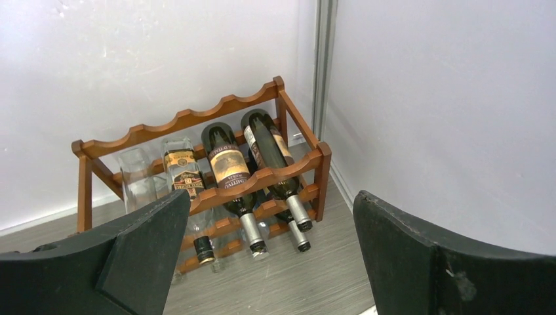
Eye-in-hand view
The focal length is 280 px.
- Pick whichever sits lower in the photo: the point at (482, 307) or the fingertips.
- The point at (482, 307).
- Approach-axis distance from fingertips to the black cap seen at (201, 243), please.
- ~5.3 in.
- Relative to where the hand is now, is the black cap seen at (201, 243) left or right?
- Left.
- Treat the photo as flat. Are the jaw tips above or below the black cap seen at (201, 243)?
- Above.
